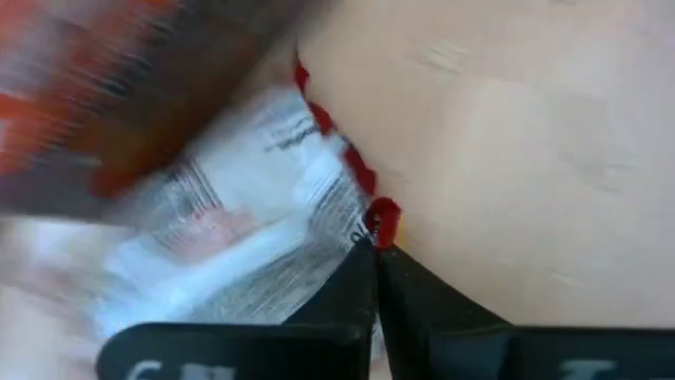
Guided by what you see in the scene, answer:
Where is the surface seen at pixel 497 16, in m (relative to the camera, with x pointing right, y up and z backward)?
(0.057, 0.064, -0.123)

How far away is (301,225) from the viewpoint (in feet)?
0.44

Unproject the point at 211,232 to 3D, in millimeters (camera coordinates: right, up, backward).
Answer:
(-55, -17, -147)

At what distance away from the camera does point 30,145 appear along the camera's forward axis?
0.12 m

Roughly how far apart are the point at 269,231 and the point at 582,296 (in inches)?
4.25

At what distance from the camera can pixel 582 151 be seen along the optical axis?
106 mm

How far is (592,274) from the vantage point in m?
0.10

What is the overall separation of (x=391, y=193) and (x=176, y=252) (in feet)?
0.32

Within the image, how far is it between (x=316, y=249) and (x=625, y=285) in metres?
0.10

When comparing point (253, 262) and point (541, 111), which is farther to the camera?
point (253, 262)

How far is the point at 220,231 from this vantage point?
14.5 cm

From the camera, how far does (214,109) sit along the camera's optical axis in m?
0.16

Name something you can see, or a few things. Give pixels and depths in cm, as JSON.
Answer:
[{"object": "silver-white-and-red packet", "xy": [227, 228], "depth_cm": 14.5}]

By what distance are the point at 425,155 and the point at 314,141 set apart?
4.4 centimetres

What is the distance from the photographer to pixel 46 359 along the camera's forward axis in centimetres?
16.4

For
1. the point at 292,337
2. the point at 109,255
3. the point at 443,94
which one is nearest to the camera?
the point at 292,337

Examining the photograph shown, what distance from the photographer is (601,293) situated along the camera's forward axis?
9.7 cm

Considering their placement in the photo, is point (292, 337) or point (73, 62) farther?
point (73, 62)
